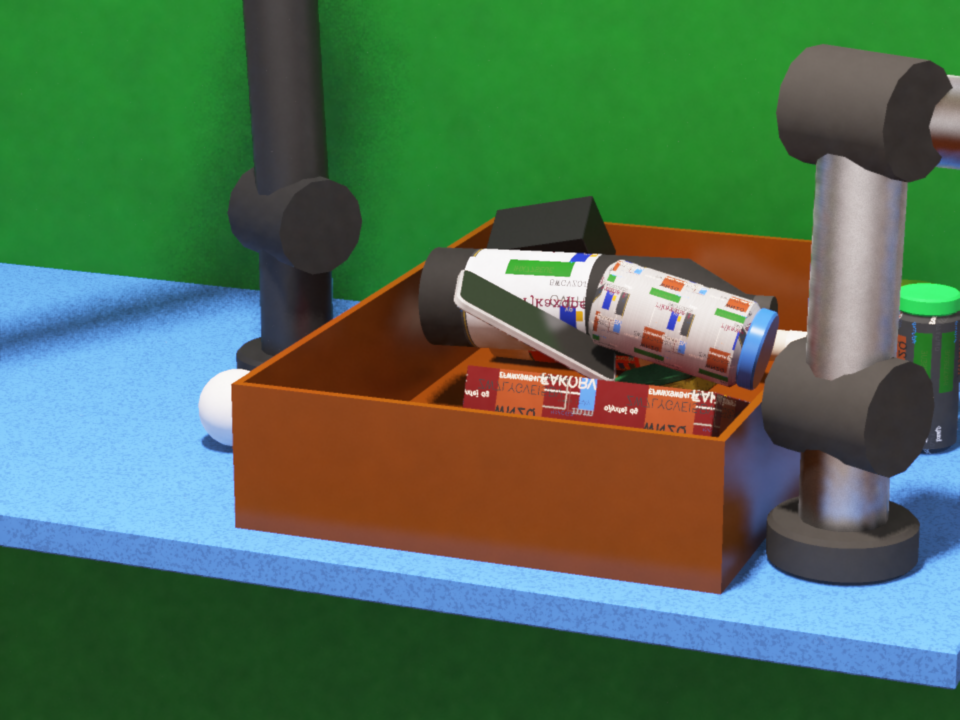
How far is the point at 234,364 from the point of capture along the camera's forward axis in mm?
2525

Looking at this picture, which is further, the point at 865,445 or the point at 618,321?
the point at 618,321

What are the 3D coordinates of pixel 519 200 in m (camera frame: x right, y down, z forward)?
(0.039, -0.159, 2.642)

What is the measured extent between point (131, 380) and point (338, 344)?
1.043 feet

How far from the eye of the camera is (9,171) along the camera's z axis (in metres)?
2.86

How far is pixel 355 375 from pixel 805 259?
1.569ft

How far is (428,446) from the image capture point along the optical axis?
201.6 cm

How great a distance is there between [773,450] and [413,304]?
1.469ft

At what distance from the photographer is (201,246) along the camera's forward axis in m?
2.79

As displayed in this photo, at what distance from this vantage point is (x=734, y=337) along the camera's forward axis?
7.062 feet

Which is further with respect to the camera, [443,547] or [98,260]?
[98,260]

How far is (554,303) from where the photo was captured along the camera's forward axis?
2.29m

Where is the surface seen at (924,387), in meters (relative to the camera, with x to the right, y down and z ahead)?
(0.333, 0.021, 1.977)

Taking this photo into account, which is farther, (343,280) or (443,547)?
(343,280)

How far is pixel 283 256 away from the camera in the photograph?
2.37 metres

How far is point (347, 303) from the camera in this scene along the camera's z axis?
2730mm

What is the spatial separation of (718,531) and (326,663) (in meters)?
1.01
